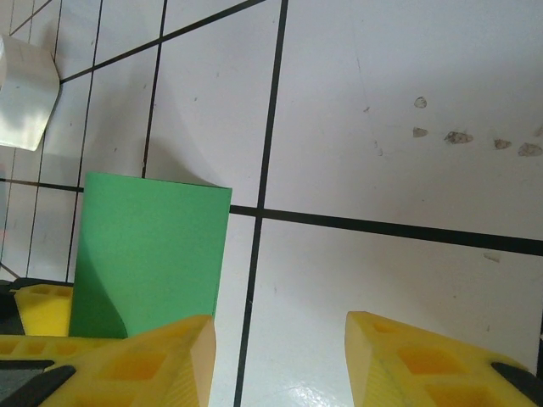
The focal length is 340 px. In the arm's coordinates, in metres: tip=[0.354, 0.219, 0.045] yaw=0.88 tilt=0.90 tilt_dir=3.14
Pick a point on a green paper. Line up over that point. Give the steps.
Green paper: pixel (153, 235)
Spot straight below the gripper: (336, 316)
Offset right in the picture ≈ -0.088 m
Offset up in the picture ≈ 0.035 m
Picture right, in the arm's axes = (cos(yaw), sin(yaw)) = (cos(0.88), sin(0.88)) = (0.637, 0.771)
Picture up, in the arm's axes = (-sin(yaw), cos(yaw)) = (-0.771, 0.637)
Move = offset right · picture right + offset up · picture up = -0.088 · (0.637, 0.771) + 0.035 · (-0.771, 0.637) = (-0.083, -0.046) m
Target = tip + move = (0.354, 0.219) + (-0.083, -0.046) = (0.271, 0.173) m
Length of the move = √((-0.083)² + (-0.046)²) = 0.095 m
Already lined up (within 0.02 m)? 0.095 ≥ 0.02, so no
